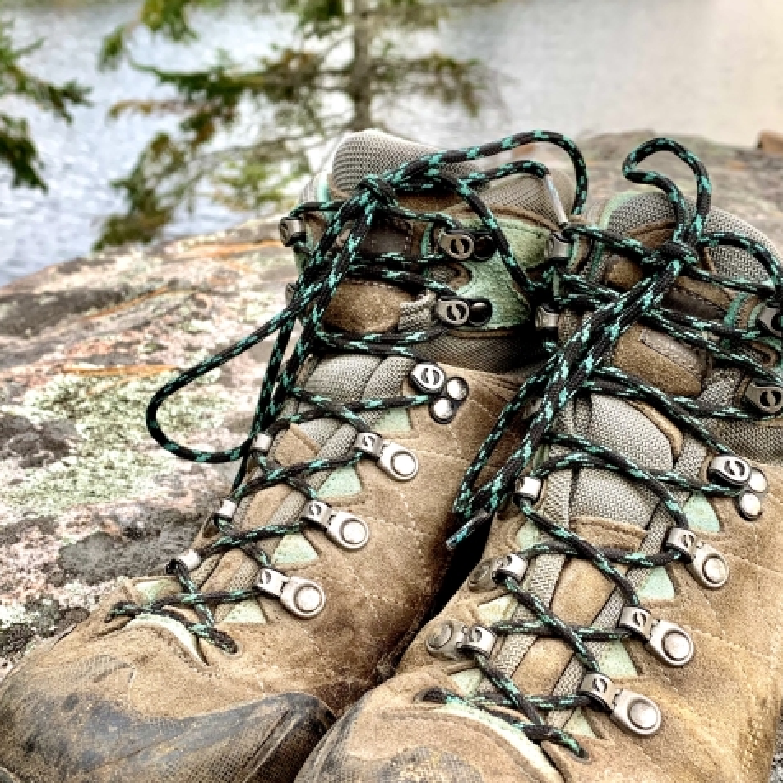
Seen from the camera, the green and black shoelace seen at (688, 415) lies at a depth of 42.2 centimetres.
